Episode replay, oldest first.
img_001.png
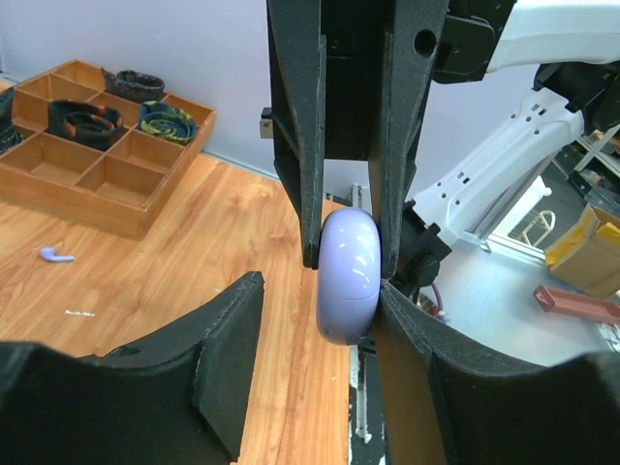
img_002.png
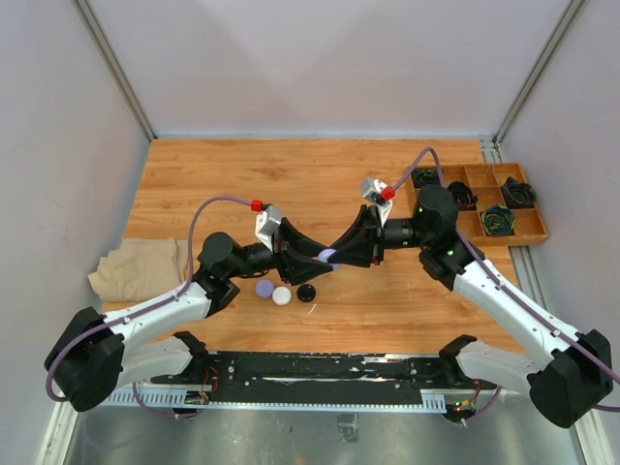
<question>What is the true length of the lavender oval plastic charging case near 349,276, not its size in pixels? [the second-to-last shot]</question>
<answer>0.046 m</answer>
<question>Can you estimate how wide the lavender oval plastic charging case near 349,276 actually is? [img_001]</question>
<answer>0.020 m</answer>
